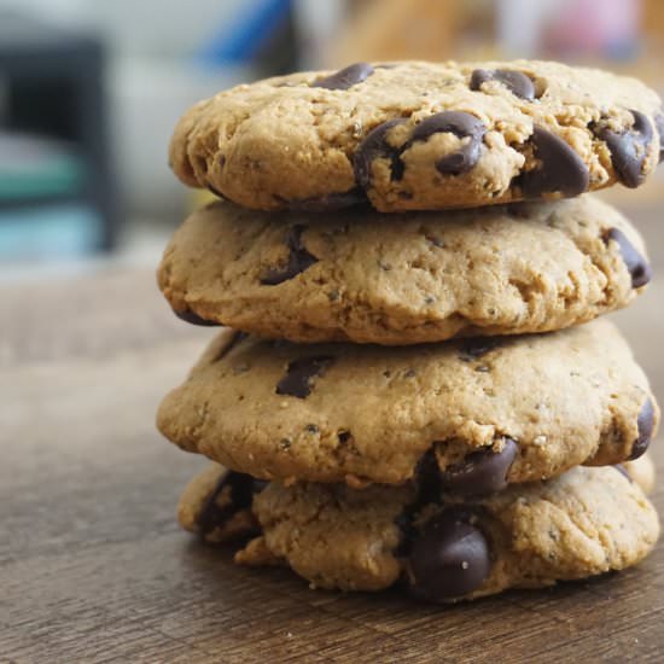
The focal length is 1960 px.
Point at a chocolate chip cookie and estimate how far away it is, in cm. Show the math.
Pixel: (405, 272)
Edges: (158, 275), (647, 264)
Span in pixels = √((647 − 158)² + (275 − 264)²) = 489 px
Physical span ≈ 6.6 cm
Depth = focal length × physical span / span in pixels = 1960 × 6.6 / 489 = 26.5 cm
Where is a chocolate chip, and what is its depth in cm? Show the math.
Pixel: (449, 558)
Edges: (431, 600), (467, 513)
Span in pixels = √((467 − 431)² + (600 − 513)²) = 94 px
Physical span ≈ 1.3 cm
Depth = focal length × physical span / span in pixels = 1960 × 1.3 / 94 = 27.1 cm
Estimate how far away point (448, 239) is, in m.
0.27
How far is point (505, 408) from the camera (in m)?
0.26
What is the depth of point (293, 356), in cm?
27.5
